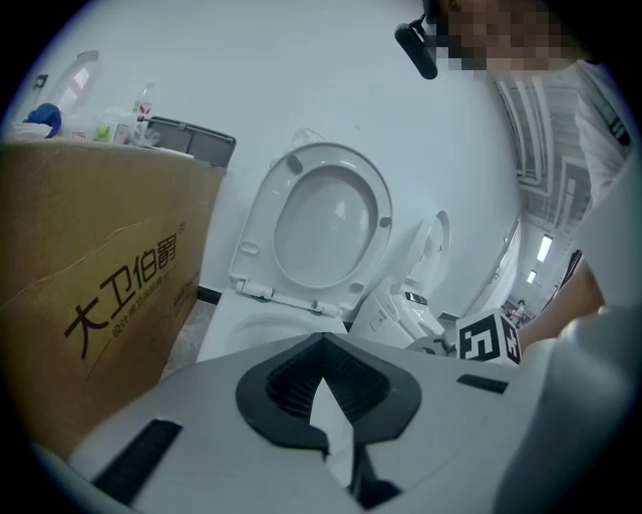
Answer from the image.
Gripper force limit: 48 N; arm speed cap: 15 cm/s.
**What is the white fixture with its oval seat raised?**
A toilet

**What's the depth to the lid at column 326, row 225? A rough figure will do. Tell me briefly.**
About 36 cm.

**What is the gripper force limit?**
The gripper force limit is 48 N.

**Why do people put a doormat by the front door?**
So that people can wipe dirt off their shoes before coming in.

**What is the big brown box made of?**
Cardboard

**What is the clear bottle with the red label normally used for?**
Holding a drink

